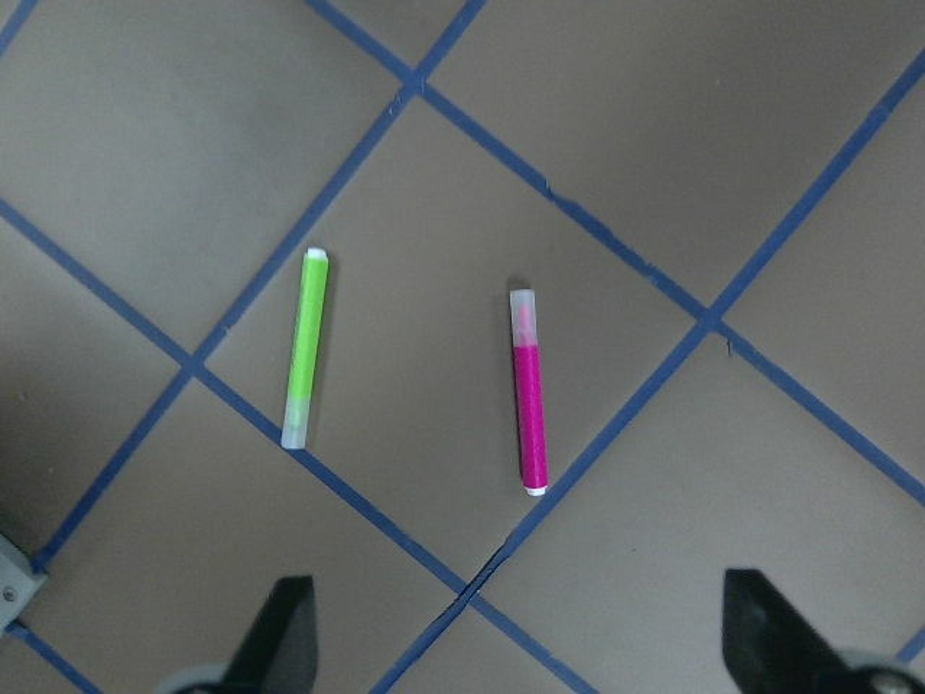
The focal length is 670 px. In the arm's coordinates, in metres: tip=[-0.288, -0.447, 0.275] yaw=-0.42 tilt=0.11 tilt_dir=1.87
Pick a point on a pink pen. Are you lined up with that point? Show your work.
Pink pen: pixel (528, 383)
Spot straight below the gripper: (518, 426)
Offset right in the picture: about 0.007 m
Offset up in the picture: about 0.027 m
Picture right, in the arm's axes = (cos(yaw), sin(yaw)) = (cos(-0.42), sin(-0.42)) = (0.913, -0.408)
Picture up, in the arm's axes = (-sin(yaw), cos(yaw)) = (0.408, 0.913)
Move = offset right * picture right + offset up * picture up = 0.007 * (0.913, -0.408) + 0.027 * (0.408, 0.913) = (0.017, 0.022) m
New position = tip + move = (-0.288, -0.447) + (0.017, 0.022) = (-0.271, -0.425) m
Length of the move = sqrt(0.017^2 + 0.022^2) = 0.028 m
Lined up (within 0.02 m)? 0.028 >= 0.02, so no
